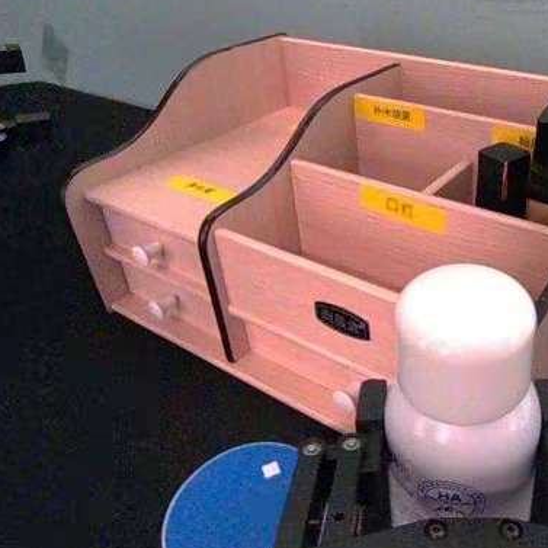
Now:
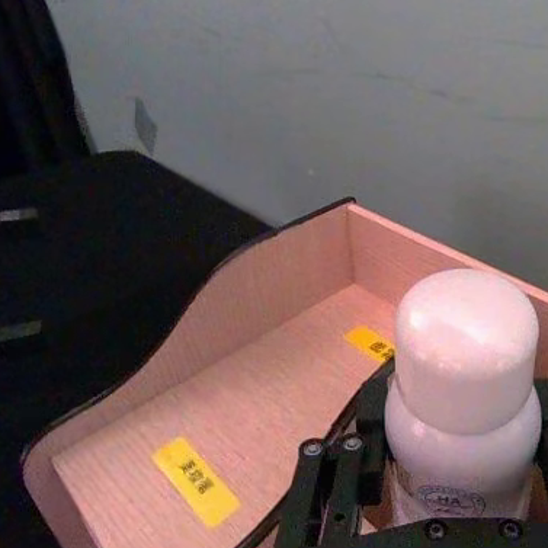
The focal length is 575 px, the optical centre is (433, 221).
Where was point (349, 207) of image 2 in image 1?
[282, 38]
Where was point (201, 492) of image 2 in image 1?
[207, 192]
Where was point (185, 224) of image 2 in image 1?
[114, 125]
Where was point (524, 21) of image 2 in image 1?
out of view
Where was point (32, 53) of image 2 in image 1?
out of view
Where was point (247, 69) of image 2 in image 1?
out of view
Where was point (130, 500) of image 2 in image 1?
[154, 201]
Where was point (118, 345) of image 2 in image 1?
hidden
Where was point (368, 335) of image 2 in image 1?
hidden
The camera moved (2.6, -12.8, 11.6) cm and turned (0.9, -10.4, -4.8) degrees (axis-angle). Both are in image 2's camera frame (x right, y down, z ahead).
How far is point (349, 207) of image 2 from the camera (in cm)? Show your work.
Match in image 1: (282, 38)
Lens distortion: small
Without the rotation = (282, 38) rotated by (-0.9, 10.4, 4.8) degrees = (405, 46)
Disparity in y = 46 - 207 = -161 px
Pixels from centre = 46 - 221 = -175 px
Depth = (focal length * move down - pixels from centre * move ahead) / disparity = (575 * (-12.8) - (-175) * 11.6) / (-161) = (-7360 - (-2030)) / (-161) = -5330 / (-161) = 33.1 cm
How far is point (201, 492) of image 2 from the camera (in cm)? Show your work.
Match in image 1: (207, 192)
Lens distortion: small
Without the rotation = (207, 192) rotated by (-0.9, 10.4, 4.8) degrees = (323, 189)
Disparity in y = 189 - 492 = -303 px
Pixels from centre = 189 - 221 = -32 px
Depth = (focal length * move down - pixels from centre * move ahead) / disparity = (575 * (-12.8) - (-32) * 11.6) / (-303) = (-7360 - (-371.2)) / (-303) = -6988.8 / (-303) = 23.1 cm
